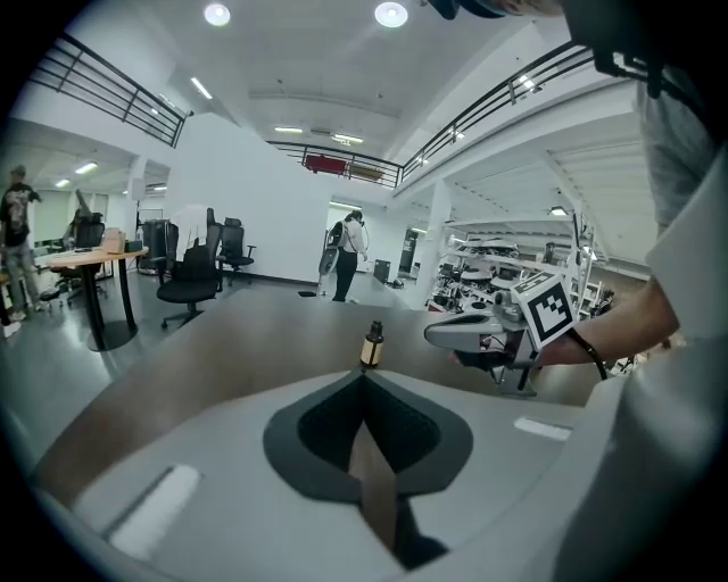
Looking at the spot at [386, 161] and the white wall at pixel [263, 200], the camera sits closer to the white wall at pixel [263, 200].
As for the spot at [321, 182] and the spot at [229, 357], the farther away is the spot at [321, 182].
From the white wall at pixel [263, 200] to the spot at [321, 182] it is 3.8 ft.
The camera is separated from the spot at [470, 189] by 9.4 ft.
Looking through the camera, the spot at [238, 266] is about 8.8 ft away.
The spot at [250, 260] lies at roughly 8.9 ft from the camera.
The spot at [449, 205] has a depth from the camera of 8.3 ft.
